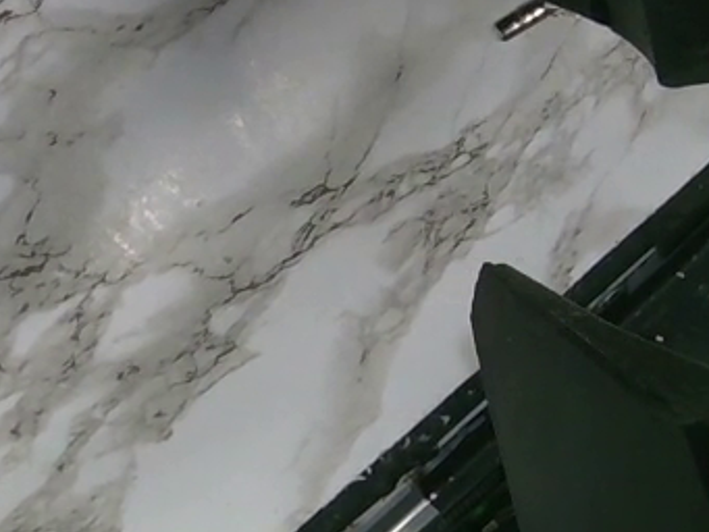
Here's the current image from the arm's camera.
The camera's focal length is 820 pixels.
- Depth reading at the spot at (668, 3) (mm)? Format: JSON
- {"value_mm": 145}
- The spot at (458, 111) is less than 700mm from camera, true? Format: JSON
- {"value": true}
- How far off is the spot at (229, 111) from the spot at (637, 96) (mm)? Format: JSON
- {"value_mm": 146}
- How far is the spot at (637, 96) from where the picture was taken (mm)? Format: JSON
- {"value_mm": 297}
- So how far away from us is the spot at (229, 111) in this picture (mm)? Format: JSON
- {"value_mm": 255}
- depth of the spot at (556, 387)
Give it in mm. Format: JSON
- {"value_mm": 115}
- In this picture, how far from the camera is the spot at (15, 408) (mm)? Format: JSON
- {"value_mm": 275}
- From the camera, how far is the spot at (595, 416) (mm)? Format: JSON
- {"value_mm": 103}
